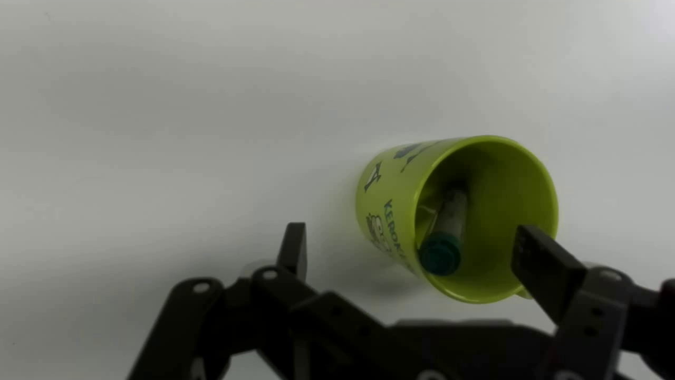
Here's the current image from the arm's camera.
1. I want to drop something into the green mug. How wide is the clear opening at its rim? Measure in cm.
7.3
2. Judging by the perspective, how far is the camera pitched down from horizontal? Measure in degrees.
76
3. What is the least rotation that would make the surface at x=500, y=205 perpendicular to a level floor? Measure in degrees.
12
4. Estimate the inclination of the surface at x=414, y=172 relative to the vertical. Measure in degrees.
0
